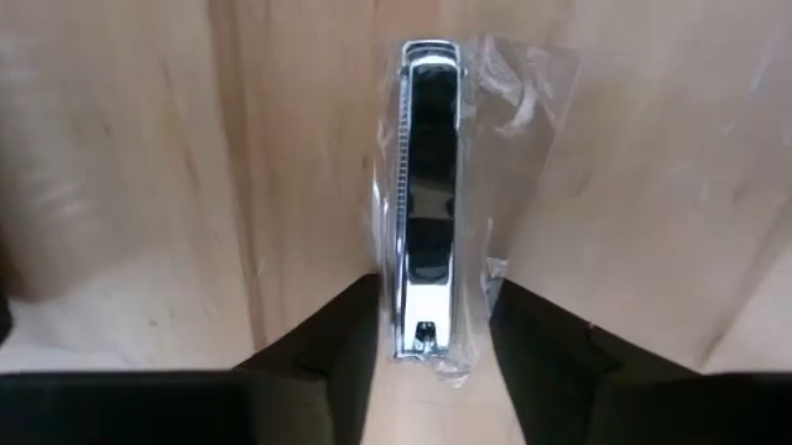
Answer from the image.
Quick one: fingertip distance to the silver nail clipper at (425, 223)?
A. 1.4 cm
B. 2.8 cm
B
